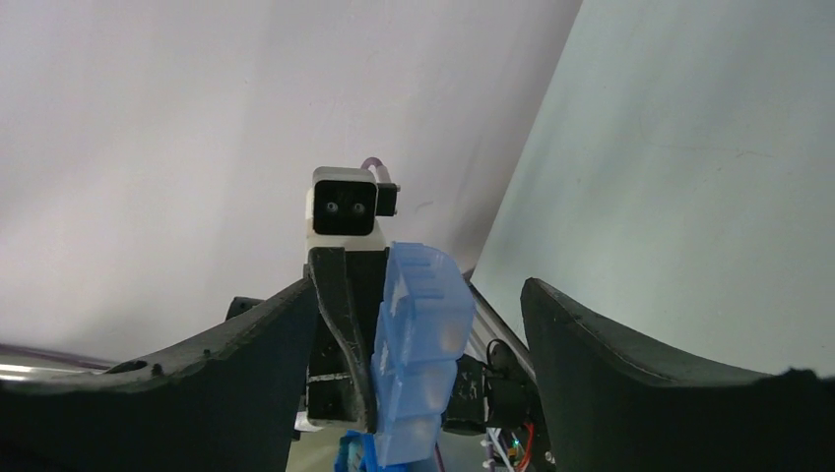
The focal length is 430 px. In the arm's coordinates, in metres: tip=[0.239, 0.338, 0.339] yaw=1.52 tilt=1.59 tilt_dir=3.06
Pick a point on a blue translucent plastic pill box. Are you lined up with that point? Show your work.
Blue translucent plastic pill box: at (427, 307)
Spot straight below the gripper: (419, 286)
Error right in the image ≈ 0.012 m
Error up in the image ≈ -0.015 m
Image right, in the arm's axes = (cos(yaw), sin(yaw)) = (cos(1.52), sin(1.52)) = (0.051, 0.999)
Image up, in the arm's axes = (-sin(yaw), cos(yaw)) = (-0.999, 0.051)
Move = error right × image right + error up × image up = 0.012 × (0.051, 0.999) + (-0.015) × (-0.999, 0.051) = (0.016, 0.011) m
New position = tip + move = (0.239, 0.338) + (0.016, 0.011) = (0.255, 0.349) m
Distance to move = √(0.016² + 0.011²) = 0.019 m
Lined up (within 0.02 m)? 0.019 < 0.02, so yes
